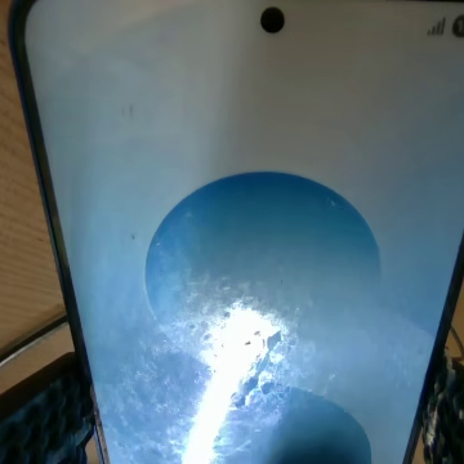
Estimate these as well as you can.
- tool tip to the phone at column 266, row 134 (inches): 2
